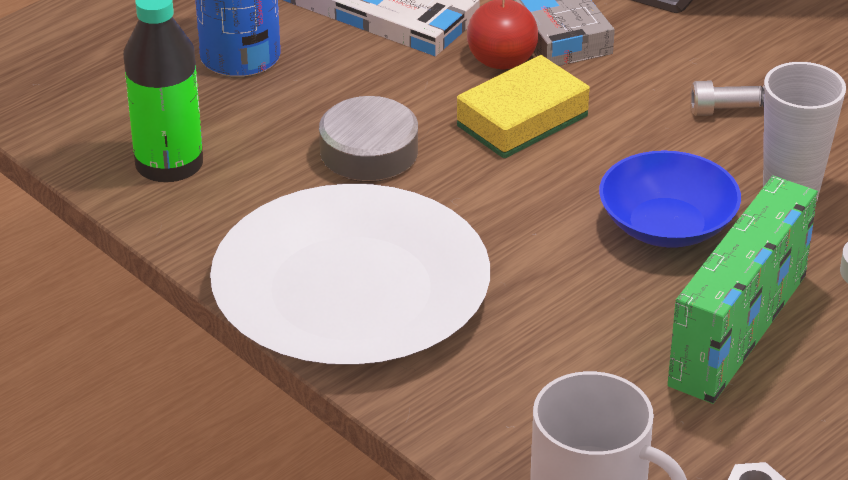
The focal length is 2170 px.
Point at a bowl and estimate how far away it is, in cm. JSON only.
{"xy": [669, 197], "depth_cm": 182.9}
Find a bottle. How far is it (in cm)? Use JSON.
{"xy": [162, 95], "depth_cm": 179.6}
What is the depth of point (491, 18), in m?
1.95
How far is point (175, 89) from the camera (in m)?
1.80
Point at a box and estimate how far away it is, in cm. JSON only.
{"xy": [741, 289], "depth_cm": 160.8}
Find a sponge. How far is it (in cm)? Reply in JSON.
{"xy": [522, 106], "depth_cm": 188.2}
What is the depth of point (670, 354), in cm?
163.4
